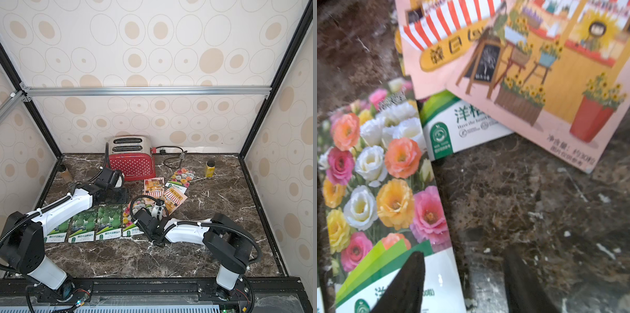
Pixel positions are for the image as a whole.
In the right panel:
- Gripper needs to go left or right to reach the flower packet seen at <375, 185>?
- Left
